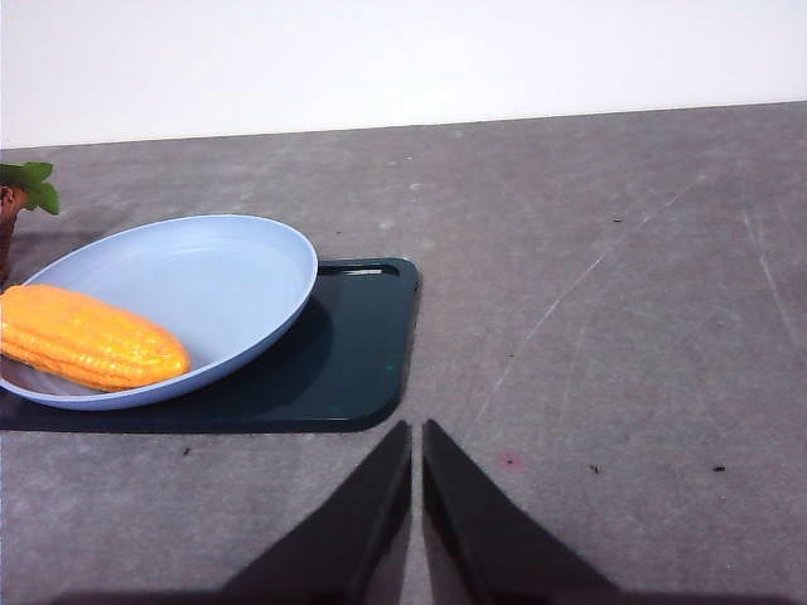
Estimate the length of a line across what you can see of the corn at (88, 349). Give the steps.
True span ~ 4.6 cm
Edge pixels: (77, 382), (105, 303)
Span in pixels = sqrt((105 - 77)**2 + (382 - 303)**2) = 84 px
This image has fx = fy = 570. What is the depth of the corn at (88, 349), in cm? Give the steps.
Depth = focal length * true span / span in pixels = 570 * 4.6 / 84 = 31.2 cm
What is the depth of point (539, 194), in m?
0.508
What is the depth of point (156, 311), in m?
0.385
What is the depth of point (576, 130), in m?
0.641
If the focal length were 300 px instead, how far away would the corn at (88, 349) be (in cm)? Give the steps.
Depth = focal length * true span / span in pixels = 300 * 4.6 / 84 = 16.4 cm
